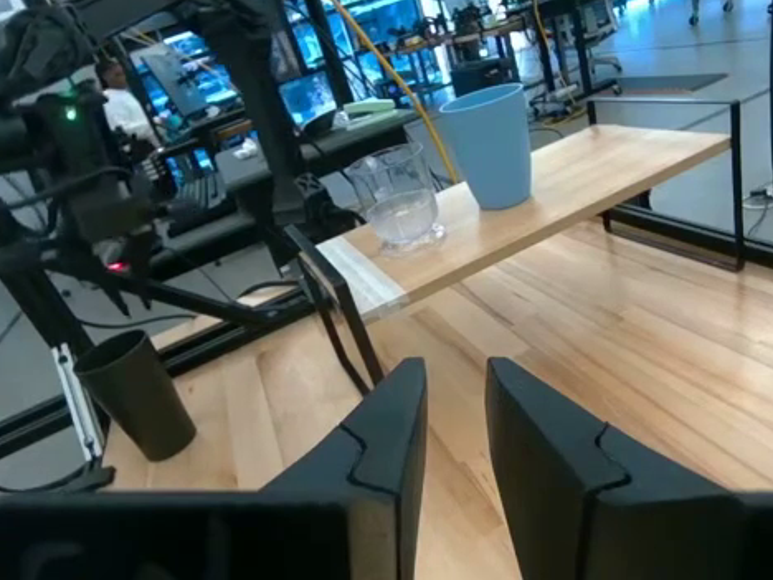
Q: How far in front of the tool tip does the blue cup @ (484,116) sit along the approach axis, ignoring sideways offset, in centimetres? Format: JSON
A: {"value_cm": 40.1}
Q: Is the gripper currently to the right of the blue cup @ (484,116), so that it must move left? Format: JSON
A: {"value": false}
